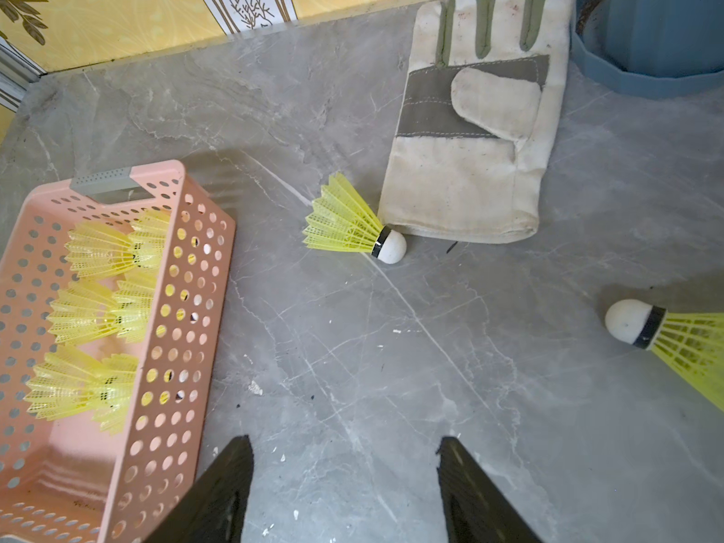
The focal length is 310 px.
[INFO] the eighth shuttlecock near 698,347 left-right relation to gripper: Right.
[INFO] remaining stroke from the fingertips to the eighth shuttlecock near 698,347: 7.5 cm.
